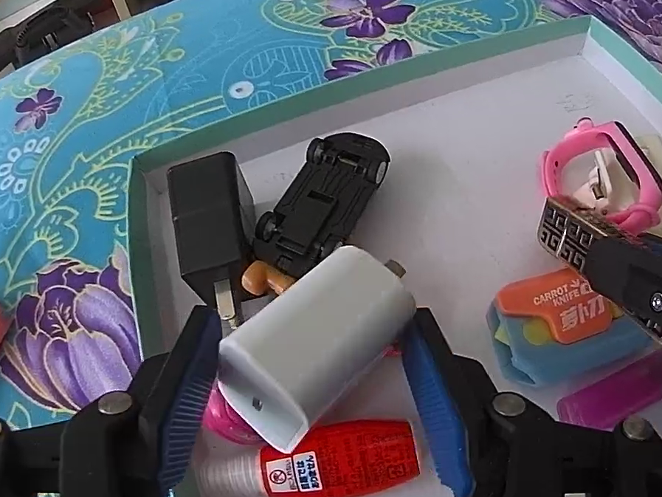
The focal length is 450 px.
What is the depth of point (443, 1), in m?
0.298
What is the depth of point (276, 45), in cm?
28.7
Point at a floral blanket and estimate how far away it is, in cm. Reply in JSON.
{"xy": [5, 198], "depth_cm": 24.4}
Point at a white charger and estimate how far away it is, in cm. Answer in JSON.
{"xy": [305, 348], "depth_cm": 9.1}
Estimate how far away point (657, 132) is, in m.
0.210
